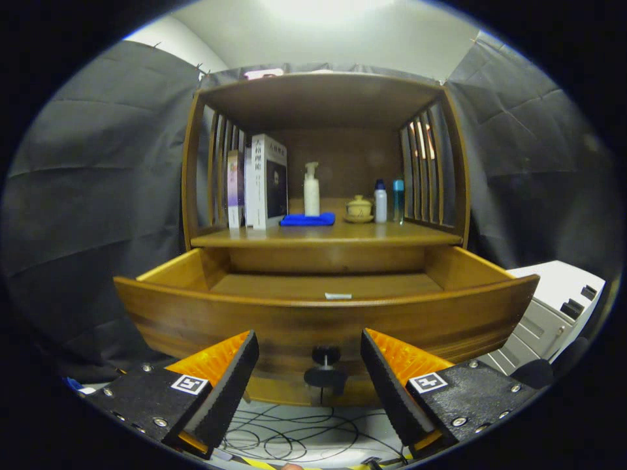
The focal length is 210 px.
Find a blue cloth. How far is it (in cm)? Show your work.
Position in the image: (294, 219)
Edge pixels: (283, 219), (335, 219)
Apparent size = 335 - 283 = 52 px
Actual size ~ 13.7 cm
Distance from the camera = focal length * actual size / apparent size = 210 * 13.7 / 52 = 55.3 cm
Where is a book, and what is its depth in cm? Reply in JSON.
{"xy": [268, 201], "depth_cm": 51.2}
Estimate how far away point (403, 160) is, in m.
0.609
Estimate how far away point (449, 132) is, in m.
0.304
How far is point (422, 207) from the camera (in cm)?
51.7
